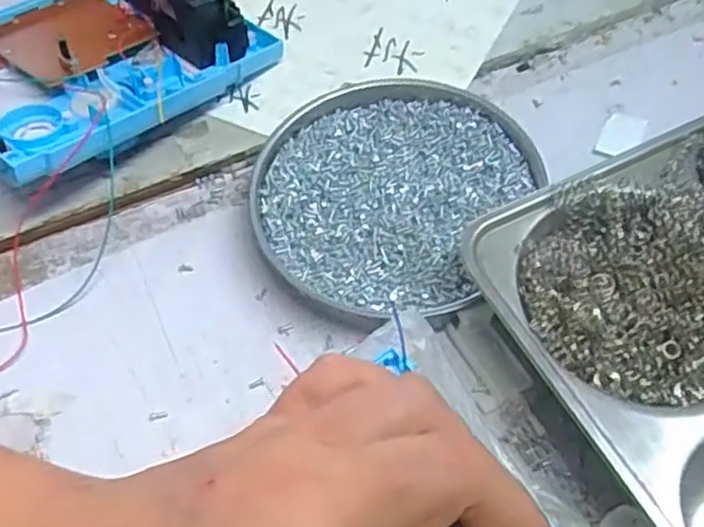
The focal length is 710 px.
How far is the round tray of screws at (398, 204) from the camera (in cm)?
34.9
